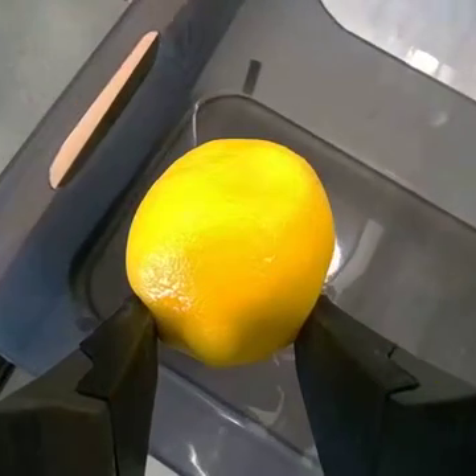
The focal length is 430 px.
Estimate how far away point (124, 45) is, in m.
0.187
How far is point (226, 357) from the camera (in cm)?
9.0
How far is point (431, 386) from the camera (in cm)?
6.1
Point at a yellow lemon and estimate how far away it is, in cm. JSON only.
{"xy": [230, 251], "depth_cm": 8.6}
